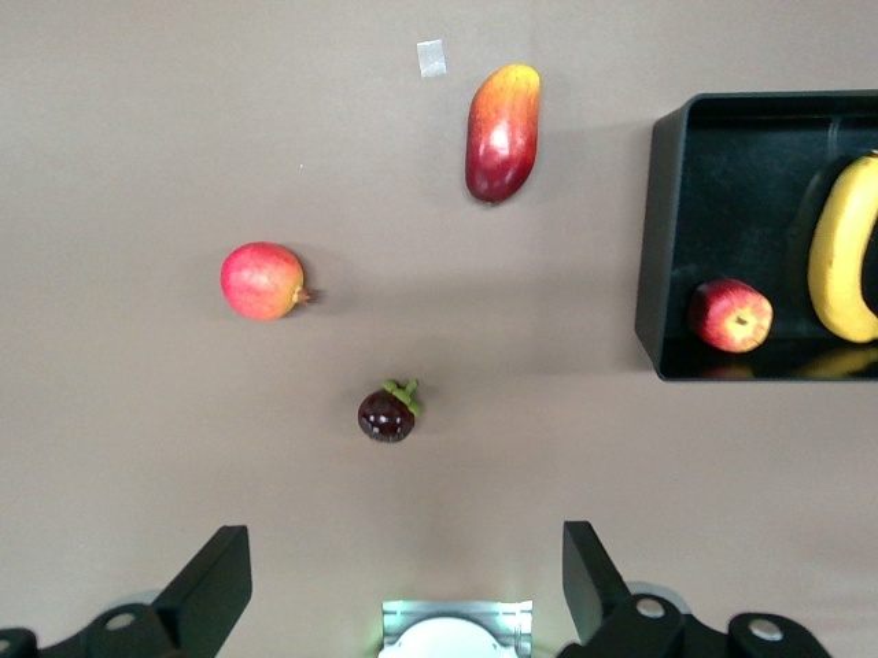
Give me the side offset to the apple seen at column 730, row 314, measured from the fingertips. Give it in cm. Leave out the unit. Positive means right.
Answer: 27
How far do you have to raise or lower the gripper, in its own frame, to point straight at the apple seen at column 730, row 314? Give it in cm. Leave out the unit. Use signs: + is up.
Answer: 5
